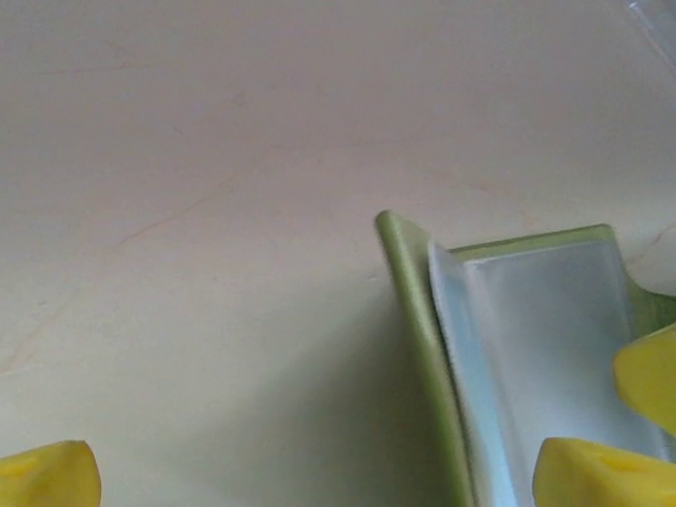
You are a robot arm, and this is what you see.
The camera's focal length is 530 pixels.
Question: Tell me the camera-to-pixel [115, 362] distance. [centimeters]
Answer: 12.5 centimeters

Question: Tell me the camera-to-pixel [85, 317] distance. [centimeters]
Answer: 12.5 centimeters

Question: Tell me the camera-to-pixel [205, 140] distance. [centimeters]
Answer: 14.7 centimeters

